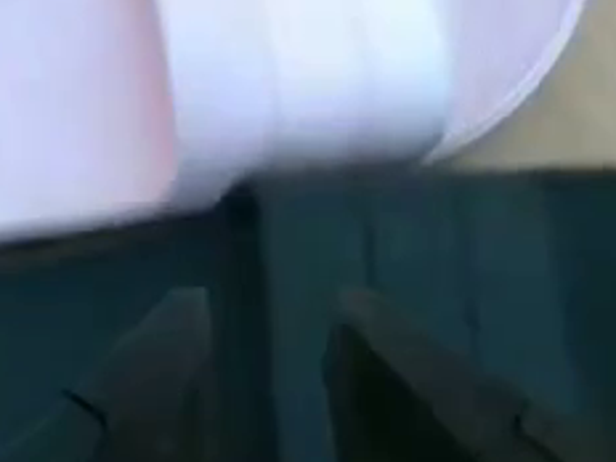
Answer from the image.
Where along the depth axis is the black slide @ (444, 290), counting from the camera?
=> 19.3 centimeters
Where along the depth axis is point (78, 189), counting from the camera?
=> 22.0 centimeters
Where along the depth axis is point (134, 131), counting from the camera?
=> 21.9 centimeters
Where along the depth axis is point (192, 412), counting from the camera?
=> 7.6 centimeters
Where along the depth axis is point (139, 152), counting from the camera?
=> 21.8 centimeters
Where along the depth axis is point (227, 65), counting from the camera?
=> 19.5 centimeters
